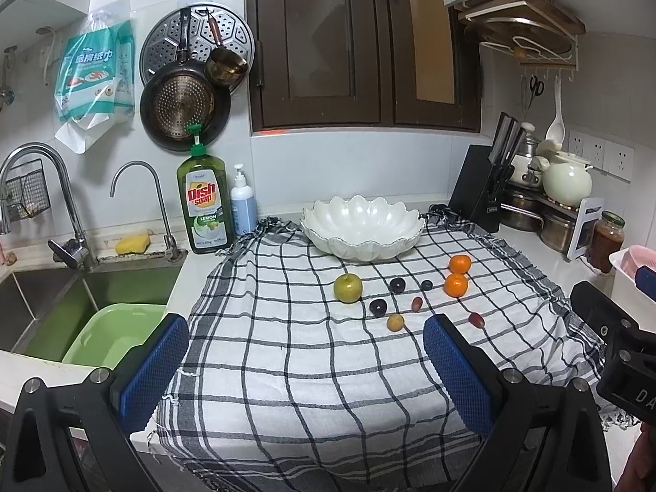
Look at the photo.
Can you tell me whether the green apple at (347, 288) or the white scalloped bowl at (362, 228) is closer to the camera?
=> The green apple.
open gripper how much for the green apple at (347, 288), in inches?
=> 1.9 inches.
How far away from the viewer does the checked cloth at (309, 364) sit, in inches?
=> 13.5 inches.
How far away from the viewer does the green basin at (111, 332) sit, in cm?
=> 60.6 centimetres.
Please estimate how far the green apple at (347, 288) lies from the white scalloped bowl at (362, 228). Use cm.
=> 29.6 centimetres.
